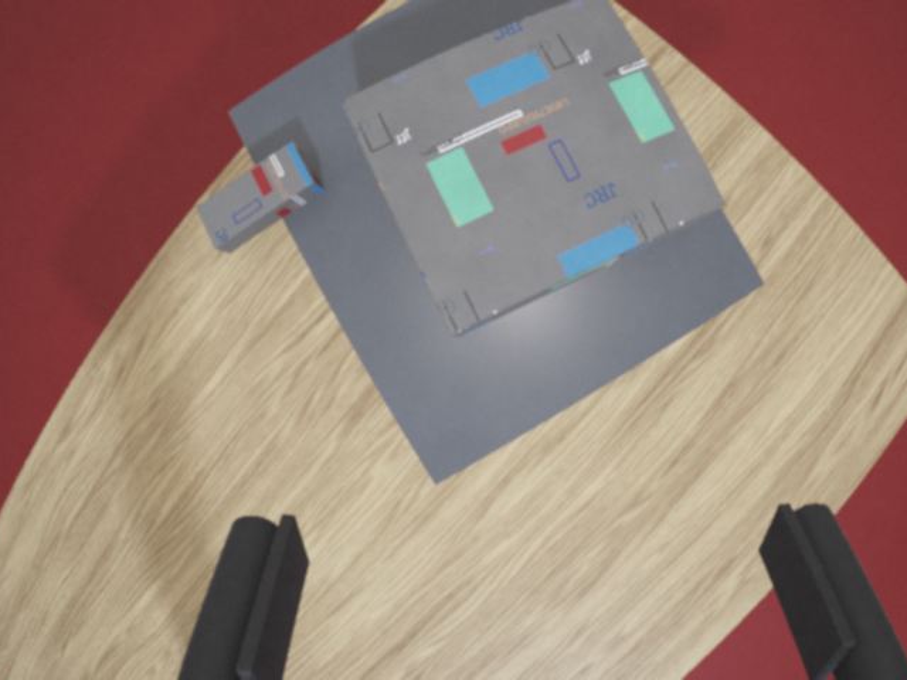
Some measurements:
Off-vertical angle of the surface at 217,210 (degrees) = 90
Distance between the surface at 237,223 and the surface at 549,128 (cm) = 25
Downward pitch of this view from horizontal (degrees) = 85
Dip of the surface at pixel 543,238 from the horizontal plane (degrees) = 0
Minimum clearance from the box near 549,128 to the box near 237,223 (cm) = 5
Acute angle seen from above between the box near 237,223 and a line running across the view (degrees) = 30
